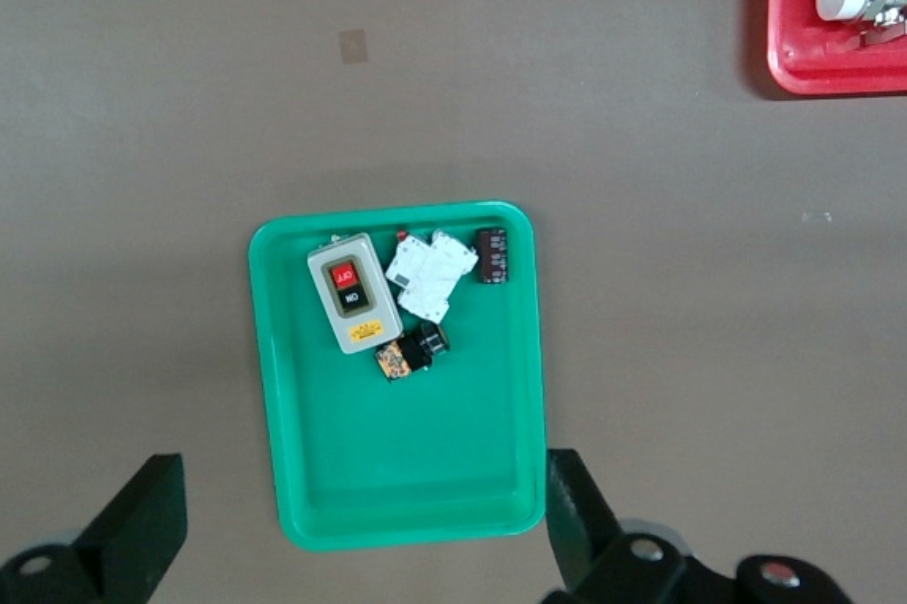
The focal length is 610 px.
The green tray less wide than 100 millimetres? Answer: nope
